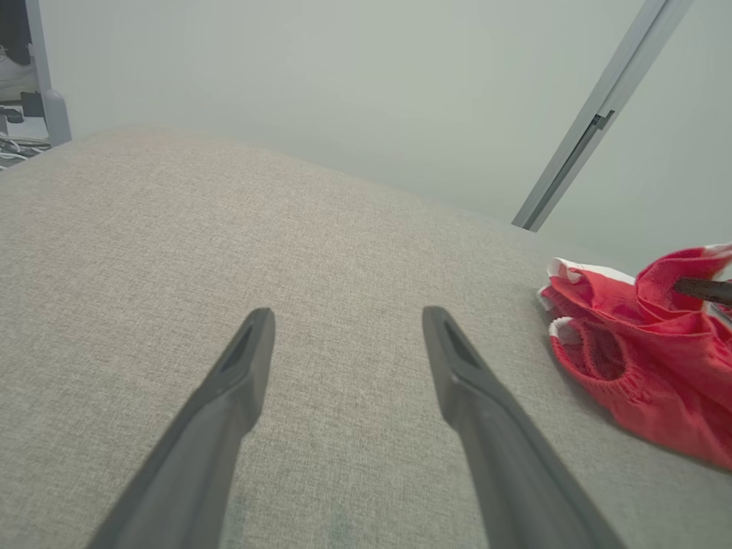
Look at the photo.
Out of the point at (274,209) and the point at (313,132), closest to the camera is the point at (274,209).
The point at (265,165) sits 421 mm from the camera.
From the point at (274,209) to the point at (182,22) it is 519 mm.
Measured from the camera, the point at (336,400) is 202 mm away.
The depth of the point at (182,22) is 626 mm.
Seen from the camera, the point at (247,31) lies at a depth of 631 mm.
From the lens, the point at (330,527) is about 158 mm away.
